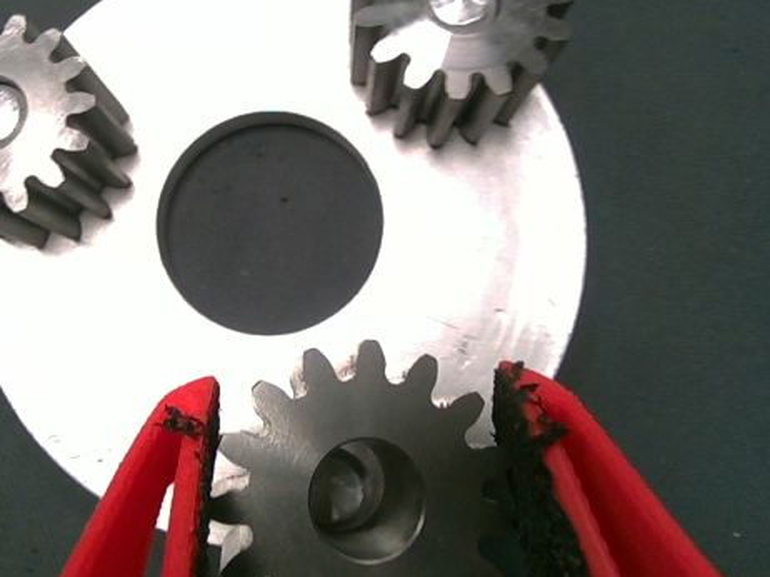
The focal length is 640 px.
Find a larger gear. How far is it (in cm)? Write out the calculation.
Location: (365, 511)
Edges: (242, 487), (482, 487)
Apparent size = 482 - 242 = 240 px
True size ~ 3.4 cm
Depth = focal length * true size / apparent size = 640 * 3.4 / 240 = 9.1 cm
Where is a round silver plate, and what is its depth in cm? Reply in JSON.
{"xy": [229, 34], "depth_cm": 15.1}
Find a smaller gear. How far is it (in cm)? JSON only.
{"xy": [10, 142], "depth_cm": 12.1}
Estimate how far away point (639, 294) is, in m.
0.14
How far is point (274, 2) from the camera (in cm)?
15.3
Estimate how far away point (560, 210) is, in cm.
14.1
